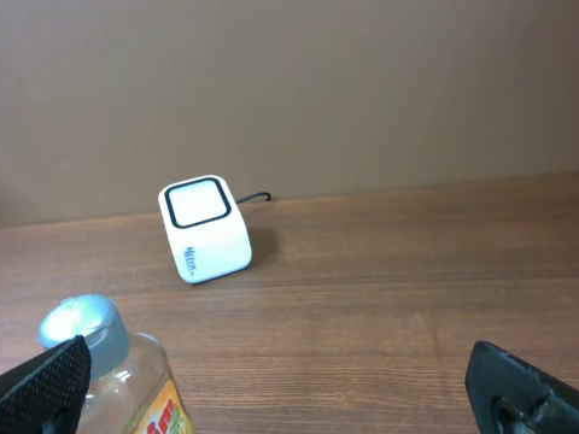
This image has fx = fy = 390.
Along the camera's depth axis, the white scanner relative to the bottle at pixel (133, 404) is farther.
The vertical direction in the picture that takes the silver cap at pixel (85, 315) to the white scanner is up.
As the camera sees it, getting the bottle at pixel (133, 404) to the silver cap at pixel (85, 315) takes a move of 0.02 meters left, 0.04 meters up and 0.01 meters back.
